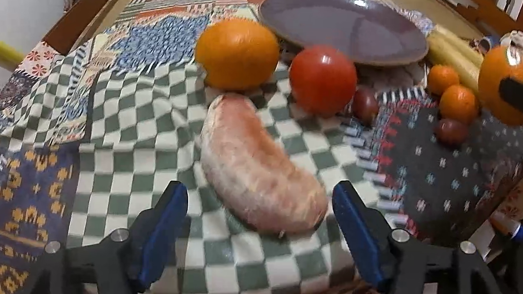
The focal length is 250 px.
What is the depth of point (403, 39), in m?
0.249
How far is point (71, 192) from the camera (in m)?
0.125
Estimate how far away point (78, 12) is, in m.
0.627
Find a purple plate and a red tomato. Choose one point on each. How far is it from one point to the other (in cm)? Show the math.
Purple plate: pixel (366, 30), depth ≈ 26.9 cm
Red tomato: pixel (322, 76), depth ≈ 15.2 cm
Difference in the image plane ≈ 11.8 cm
Depth difference = 26.9 - 15.2 = 11.7 cm
Distance = √(difference in the image plane² + depth difference²) = √(11.8² + 11.7²) = 16.6 cm
